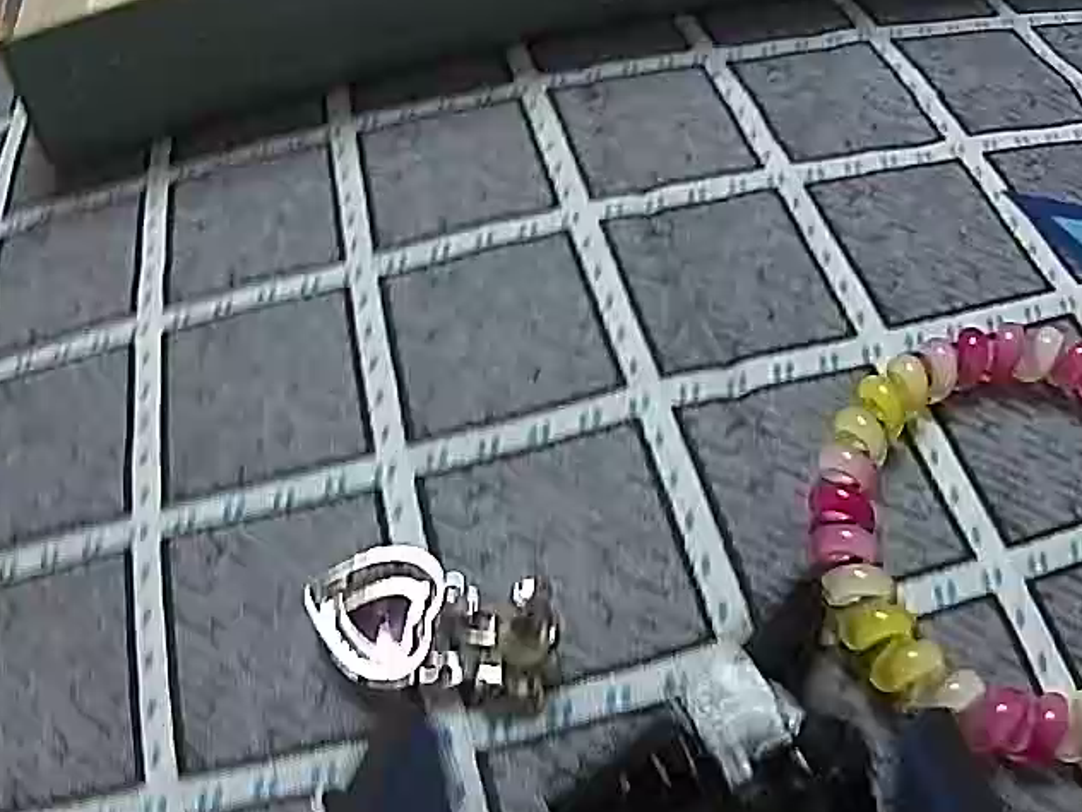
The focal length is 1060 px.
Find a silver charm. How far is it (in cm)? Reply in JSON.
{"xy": [396, 620], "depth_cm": 13.5}
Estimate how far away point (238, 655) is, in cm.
13.4
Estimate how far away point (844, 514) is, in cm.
14.3
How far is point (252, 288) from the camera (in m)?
0.173
